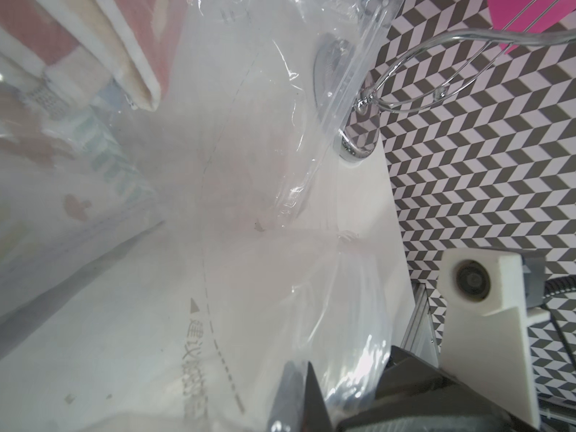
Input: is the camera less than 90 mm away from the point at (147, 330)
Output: no
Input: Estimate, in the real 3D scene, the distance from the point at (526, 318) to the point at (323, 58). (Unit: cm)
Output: Roughly 34.4 cm in a straight line.
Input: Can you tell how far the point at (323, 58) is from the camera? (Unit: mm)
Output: The depth is 350 mm.
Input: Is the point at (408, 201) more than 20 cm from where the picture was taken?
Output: yes
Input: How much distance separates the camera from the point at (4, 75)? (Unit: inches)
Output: The point at (4, 75) sits about 4.1 in away.
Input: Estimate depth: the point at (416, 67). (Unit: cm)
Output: 46.2 cm from the camera.
